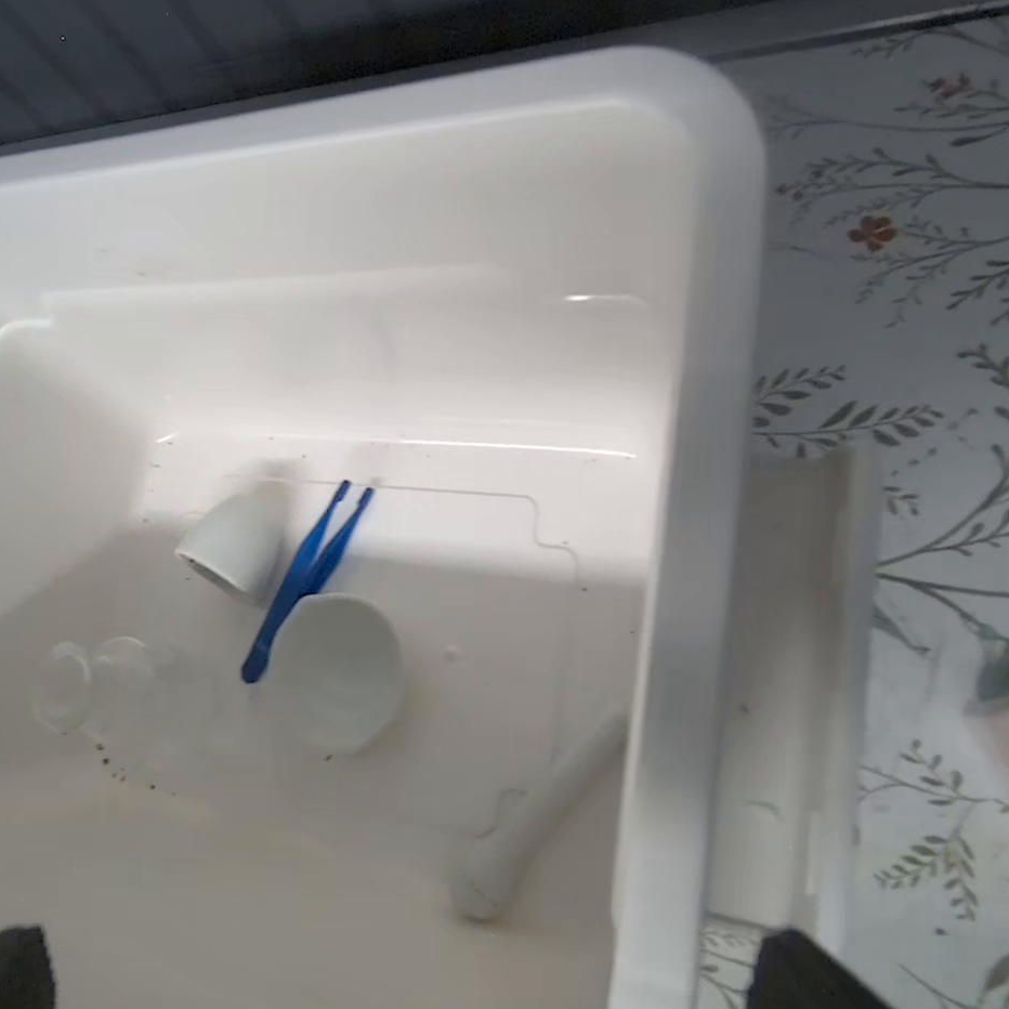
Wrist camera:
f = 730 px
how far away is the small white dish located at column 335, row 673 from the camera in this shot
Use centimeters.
About 34.2 centimeters.
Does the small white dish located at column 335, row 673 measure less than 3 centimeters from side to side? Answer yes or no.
no
